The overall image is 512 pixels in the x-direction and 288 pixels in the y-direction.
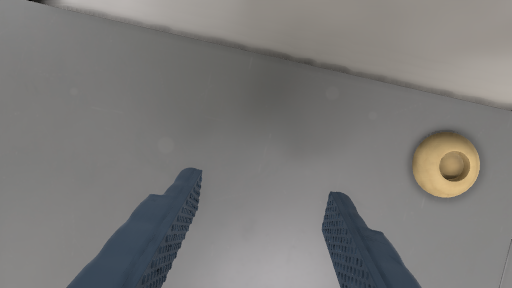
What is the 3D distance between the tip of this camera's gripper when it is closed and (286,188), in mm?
78

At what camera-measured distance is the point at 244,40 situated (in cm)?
26.1

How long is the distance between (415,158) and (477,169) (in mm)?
43

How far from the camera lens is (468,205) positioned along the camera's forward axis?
11.05 inches

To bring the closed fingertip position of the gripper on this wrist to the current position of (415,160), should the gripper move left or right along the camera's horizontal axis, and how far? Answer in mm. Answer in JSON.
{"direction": "right", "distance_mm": 115}

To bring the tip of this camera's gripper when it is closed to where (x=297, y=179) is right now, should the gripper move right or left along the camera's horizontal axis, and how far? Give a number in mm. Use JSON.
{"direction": "right", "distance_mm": 28}

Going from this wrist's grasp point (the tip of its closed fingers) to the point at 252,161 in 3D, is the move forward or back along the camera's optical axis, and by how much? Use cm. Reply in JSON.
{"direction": "forward", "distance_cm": 7.5}

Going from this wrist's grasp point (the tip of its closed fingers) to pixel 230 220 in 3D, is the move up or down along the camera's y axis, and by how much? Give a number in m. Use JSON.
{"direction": "down", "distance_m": 0.027}

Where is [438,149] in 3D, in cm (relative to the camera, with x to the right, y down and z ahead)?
(13.2, 0.4, 26.5)

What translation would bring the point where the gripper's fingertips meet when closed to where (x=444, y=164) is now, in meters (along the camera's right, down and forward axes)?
(0.135, -0.016, 0.065)

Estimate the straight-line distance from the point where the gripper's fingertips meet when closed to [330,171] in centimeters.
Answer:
9.2

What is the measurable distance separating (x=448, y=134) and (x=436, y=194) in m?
0.045

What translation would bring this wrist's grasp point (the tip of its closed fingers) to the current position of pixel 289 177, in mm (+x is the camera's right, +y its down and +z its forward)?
(22, -6, 75)

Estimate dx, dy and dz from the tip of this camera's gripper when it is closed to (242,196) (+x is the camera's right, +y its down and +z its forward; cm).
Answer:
(-1.4, 0.9, 7.6)

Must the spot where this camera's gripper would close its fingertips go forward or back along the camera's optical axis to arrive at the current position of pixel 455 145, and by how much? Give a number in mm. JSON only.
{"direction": "forward", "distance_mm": 58}

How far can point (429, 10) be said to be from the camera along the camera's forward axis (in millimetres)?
142

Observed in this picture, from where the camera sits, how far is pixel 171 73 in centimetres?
27.8

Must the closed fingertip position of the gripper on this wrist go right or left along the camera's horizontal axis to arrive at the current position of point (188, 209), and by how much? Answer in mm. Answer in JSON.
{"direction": "left", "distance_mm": 35}

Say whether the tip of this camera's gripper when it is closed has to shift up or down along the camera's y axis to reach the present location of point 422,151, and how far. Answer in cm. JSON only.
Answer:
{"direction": "up", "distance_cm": 2.6}

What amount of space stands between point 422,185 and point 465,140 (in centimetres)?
4.5
